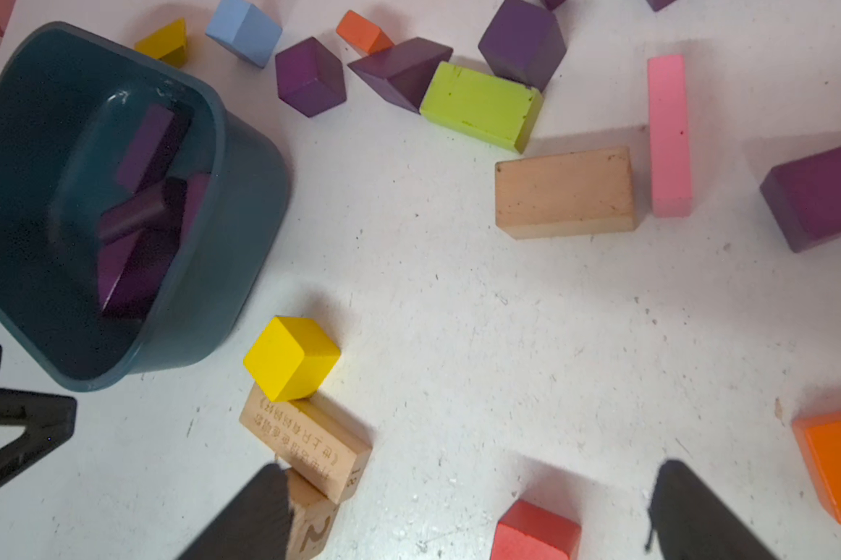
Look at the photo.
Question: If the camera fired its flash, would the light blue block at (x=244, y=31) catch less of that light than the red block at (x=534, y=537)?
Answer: Yes

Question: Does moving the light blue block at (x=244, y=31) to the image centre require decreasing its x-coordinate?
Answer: No

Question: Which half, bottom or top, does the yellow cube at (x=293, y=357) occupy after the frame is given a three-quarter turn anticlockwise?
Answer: Top

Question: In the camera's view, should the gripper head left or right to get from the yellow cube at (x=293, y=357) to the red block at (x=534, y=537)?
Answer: Right

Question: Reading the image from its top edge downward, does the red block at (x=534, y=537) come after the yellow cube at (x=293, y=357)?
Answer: Yes

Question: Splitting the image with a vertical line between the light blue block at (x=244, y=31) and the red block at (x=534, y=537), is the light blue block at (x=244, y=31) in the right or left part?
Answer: Left

